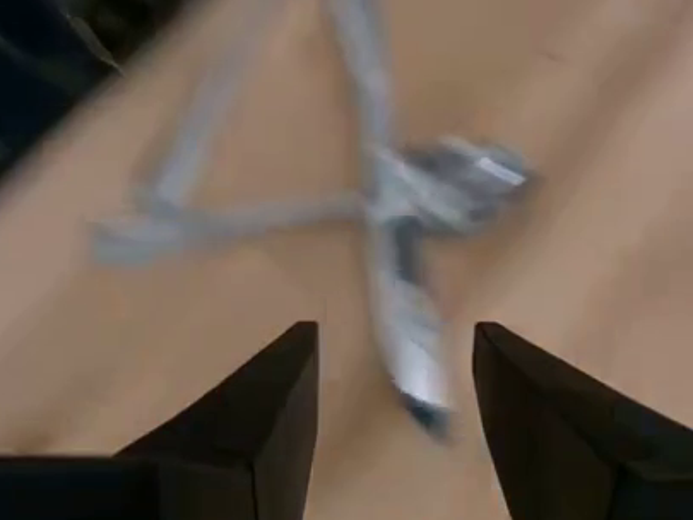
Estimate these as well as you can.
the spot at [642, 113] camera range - 0.24 meters.
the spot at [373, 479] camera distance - 0.21 meters.
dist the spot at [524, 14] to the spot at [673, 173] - 0.10 meters.
